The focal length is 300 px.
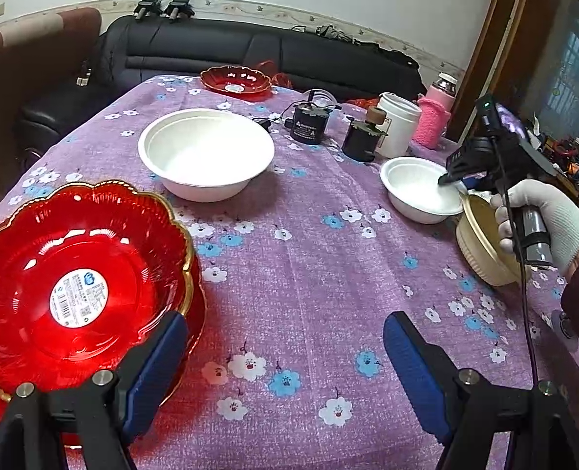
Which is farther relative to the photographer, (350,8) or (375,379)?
(350,8)

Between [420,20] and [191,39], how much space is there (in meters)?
1.345

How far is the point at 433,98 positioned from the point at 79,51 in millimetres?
1688

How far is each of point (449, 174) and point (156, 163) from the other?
0.370 m

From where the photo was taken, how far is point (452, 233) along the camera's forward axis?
0.399 meters

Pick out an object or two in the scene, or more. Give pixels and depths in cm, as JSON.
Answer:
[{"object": "beige bowl", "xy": [485, 246], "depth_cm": 29.4}]

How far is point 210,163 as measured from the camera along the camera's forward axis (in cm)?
35.8

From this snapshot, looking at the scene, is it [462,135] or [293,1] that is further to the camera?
[462,135]

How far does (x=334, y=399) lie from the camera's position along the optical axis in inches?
7.64

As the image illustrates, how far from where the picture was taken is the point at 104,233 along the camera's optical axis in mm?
186

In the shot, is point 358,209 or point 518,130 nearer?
point 518,130

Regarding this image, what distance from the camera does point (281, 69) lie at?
1339 millimetres

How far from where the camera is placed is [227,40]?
4.071 ft

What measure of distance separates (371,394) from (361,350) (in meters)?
0.039

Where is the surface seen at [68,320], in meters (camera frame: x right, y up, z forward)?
(-0.134, -0.052, 0.141)

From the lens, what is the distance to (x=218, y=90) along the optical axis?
57.4cm

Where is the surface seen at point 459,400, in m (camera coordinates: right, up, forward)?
(0.049, -0.048, 0.067)

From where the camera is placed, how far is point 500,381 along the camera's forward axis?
0.225 m
